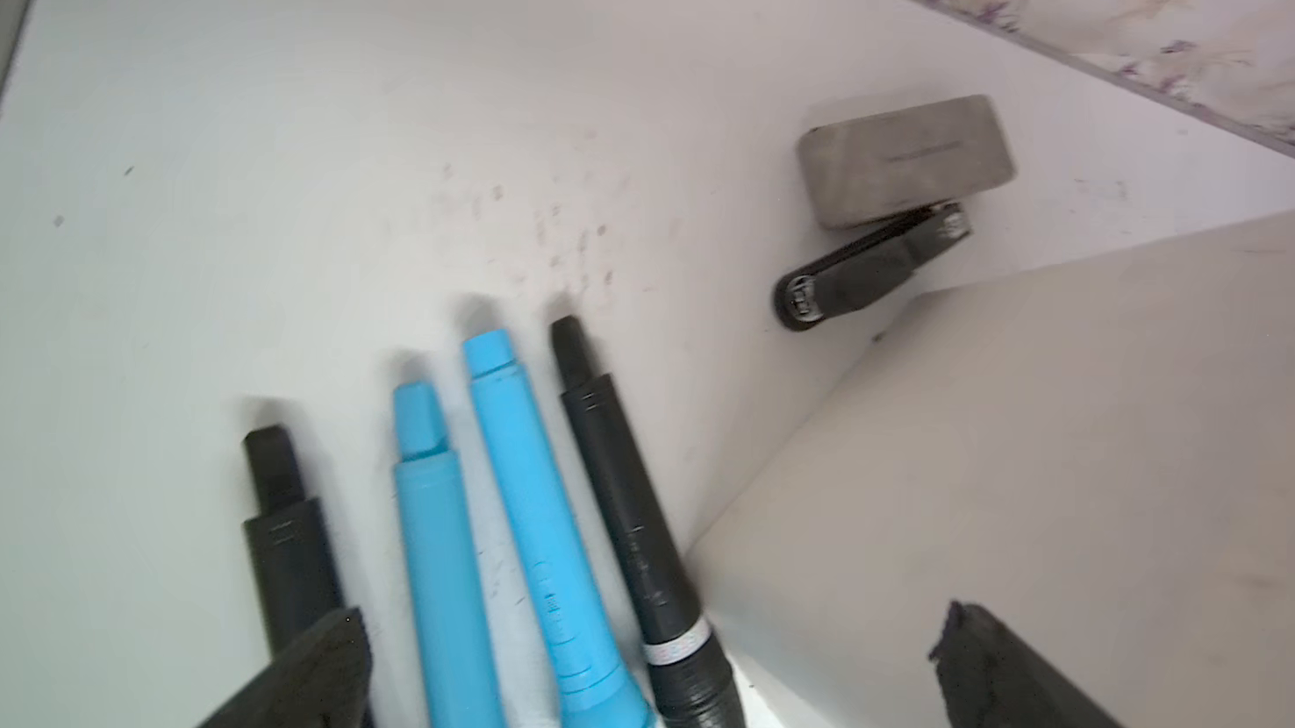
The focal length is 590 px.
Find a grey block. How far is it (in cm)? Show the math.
Pixel: (911, 157)
Edge pixels: (893, 111), (918, 206)
Span in pixels = √((918 - 893)² + (206 - 111)²) = 98 px
True span ≈ 6.4 cm
Distance = focal length · true span / span in pixels = 590 · 6.4 / 98 = 38.5 cm
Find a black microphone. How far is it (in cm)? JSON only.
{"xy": [695, 688], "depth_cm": 30.9}
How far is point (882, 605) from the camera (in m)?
0.218
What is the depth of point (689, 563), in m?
0.354
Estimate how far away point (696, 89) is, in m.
0.396
